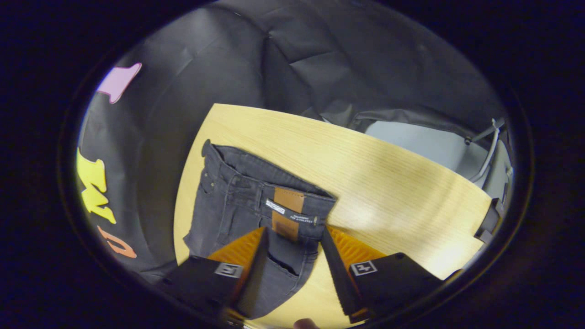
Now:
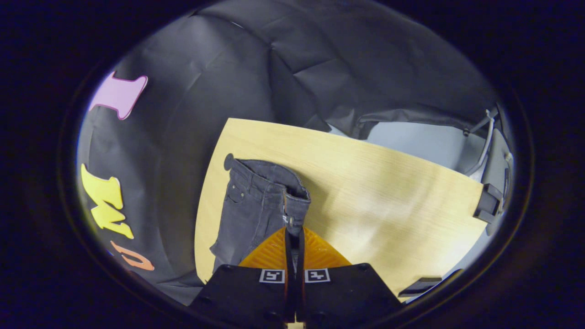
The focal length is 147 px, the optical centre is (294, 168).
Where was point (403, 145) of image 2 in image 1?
[400, 147]
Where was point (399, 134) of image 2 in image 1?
[396, 134]
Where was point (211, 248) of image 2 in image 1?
[184, 239]
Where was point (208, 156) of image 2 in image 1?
[190, 141]
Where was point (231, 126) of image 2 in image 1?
[214, 111]
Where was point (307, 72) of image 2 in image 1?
[304, 63]
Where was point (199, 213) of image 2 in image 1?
[178, 201]
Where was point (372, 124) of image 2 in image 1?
[370, 122]
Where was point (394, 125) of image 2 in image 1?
[393, 125]
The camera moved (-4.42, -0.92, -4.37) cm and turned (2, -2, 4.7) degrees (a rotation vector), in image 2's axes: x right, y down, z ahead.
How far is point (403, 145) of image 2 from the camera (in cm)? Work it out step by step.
Same point in image 1: (400, 147)
Lens distortion: too large to triangulate
Estimated depth ≈ 72.5 cm
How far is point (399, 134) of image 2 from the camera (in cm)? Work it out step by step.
Same point in image 1: (396, 134)
Lens distortion: too large to triangulate
Estimated depth ≈ 74.9 cm
